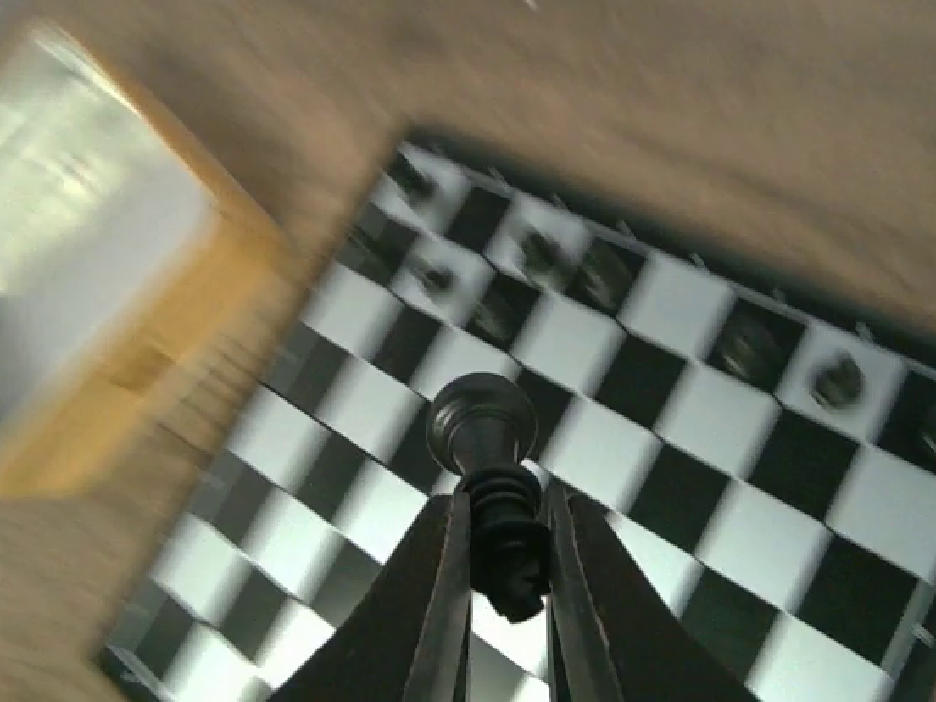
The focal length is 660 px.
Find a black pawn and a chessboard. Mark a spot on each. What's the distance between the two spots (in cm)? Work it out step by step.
Black pawn: at (836, 389), depth ≈ 22.8 cm
Chessboard: at (807, 465), depth ≈ 22.8 cm
Gap in the image plane ≈ 2.8 cm
Depth gap = 22.8 - 22.8 = 0.0 cm
Distance = √(gap in the image plane² + depth gap²) = √(2.8² + 0.0²) = 2.8 cm
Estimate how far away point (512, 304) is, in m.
0.275
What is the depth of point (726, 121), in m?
0.289
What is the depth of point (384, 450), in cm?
27.4
